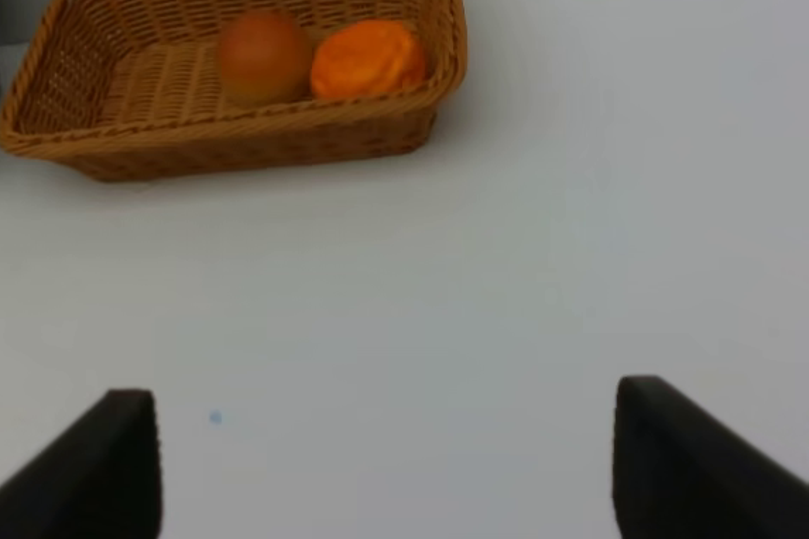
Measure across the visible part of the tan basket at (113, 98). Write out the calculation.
Real size: about 28.7 cm
Opposite edges: (14, 81), (464, 31)
Size in pixels = sqrt((464 - 14)^2 + (81 - 31)^2) = 453 px
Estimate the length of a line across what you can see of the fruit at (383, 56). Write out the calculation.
Real size: about 6.9 cm
Opposite edges: (313, 63), (423, 53)
Size in pixels = sqrt((423 - 313)^2 + (63 - 53)^2) = 110 px
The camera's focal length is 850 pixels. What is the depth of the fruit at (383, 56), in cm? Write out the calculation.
Distance from the camera = focal length * real size / size in pixels = 850 * 6.9 / 110 = 53.3 cm
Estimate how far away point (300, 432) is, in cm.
42.2
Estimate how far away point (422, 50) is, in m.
0.53
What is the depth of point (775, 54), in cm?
55.4
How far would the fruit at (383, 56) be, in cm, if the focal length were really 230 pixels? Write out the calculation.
Distance from the camera = focal length * real size / size in pixels = 230 * 6.9 / 110 = 14.4 cm
